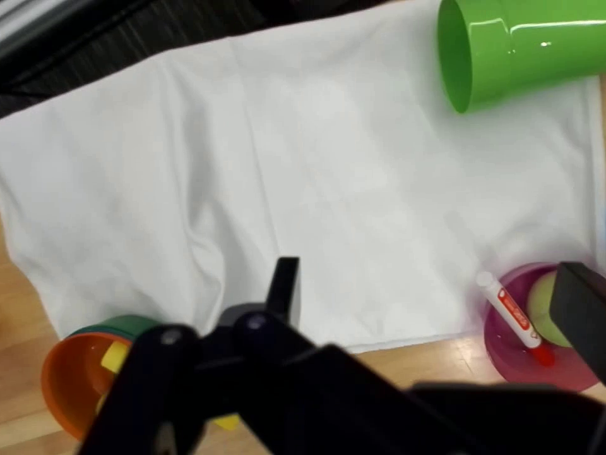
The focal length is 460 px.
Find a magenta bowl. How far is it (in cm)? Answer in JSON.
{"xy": [508, 357], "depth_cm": 43.1}
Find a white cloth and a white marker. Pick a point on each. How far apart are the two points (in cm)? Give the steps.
White cloth: pixel (344, 157), depth ~ 42.3 cm
White marker: pixel (512, 313), depth ~ 39.1 cm
Offset in the image plane ~ 19.6 cm
Depth offset = 42.3 - 39.1 = 3.2 cm
Distance = sqrt(offset in the image plane**2 + depth offset**2) = sqrt(19.6**2 + 3.2**2) = 19.9 cm
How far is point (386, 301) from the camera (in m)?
0.447
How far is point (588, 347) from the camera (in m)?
0.137
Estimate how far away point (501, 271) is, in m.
0.432
